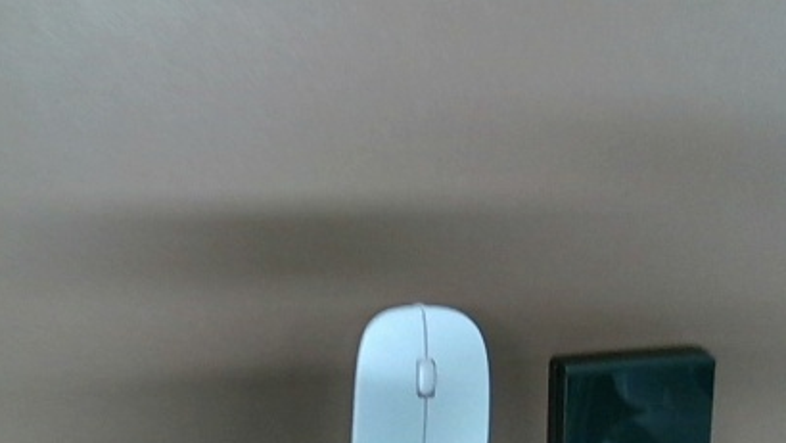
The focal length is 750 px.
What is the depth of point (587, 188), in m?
0.33
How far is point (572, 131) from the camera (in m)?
0.32
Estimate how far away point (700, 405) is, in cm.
34.3
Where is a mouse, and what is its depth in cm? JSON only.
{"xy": [422, 361], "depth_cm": 30.9}
